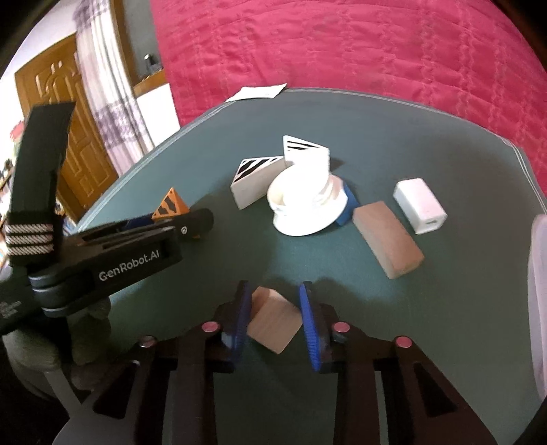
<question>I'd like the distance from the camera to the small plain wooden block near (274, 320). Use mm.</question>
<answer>Around 114 mm</answer>
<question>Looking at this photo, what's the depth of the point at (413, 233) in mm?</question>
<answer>Around 144 mm</answer>
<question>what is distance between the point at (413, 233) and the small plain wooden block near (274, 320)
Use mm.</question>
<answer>Around 127 mm</answer>
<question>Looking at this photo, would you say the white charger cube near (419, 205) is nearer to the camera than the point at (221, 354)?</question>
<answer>No</answer>
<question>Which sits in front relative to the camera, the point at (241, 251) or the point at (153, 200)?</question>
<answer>The point at (241, 251)</answer>
